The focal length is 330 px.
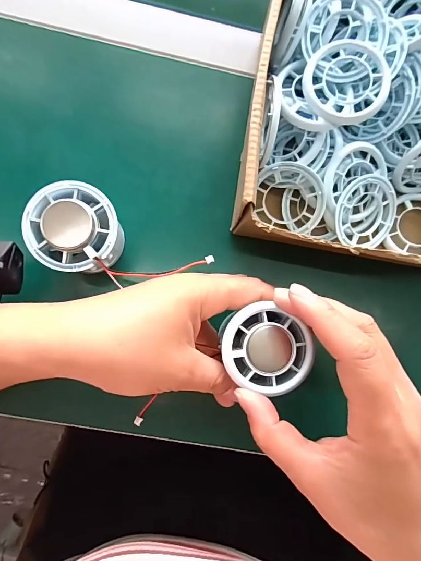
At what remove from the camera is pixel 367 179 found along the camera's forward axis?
24.6cm

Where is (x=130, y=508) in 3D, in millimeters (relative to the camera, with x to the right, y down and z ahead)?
(-113, 321, 468)

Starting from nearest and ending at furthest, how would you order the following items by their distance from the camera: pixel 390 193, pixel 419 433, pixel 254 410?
1. pixel 419 433
2. pixel 254 410
3. pixel 390 193

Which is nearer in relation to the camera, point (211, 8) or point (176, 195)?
point (176, 195)

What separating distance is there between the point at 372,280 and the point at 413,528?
186mm

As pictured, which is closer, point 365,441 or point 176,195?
point 365,441

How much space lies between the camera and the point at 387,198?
260 millimetres

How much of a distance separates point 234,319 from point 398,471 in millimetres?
109

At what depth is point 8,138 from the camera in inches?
10.25

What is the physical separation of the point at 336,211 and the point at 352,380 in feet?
0.442

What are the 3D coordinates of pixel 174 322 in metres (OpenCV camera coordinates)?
(-0.020, 0.023, 0.185)

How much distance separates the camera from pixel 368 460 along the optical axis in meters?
0.157

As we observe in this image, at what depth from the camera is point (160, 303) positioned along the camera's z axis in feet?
0.610

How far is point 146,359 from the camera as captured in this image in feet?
0.580

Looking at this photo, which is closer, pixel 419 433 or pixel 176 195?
pixel 419 433

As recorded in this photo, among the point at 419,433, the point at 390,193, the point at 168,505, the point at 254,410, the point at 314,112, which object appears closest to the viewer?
the point at 419,433

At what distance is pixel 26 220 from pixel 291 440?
0.654 feet

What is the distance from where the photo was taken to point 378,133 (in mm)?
249

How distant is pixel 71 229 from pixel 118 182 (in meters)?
0.077

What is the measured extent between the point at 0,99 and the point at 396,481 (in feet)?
1.177

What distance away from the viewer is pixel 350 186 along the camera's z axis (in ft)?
0.799

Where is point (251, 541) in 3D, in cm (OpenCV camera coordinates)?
(5.6, 36.1, 45.9)

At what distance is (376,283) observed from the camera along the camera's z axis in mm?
295
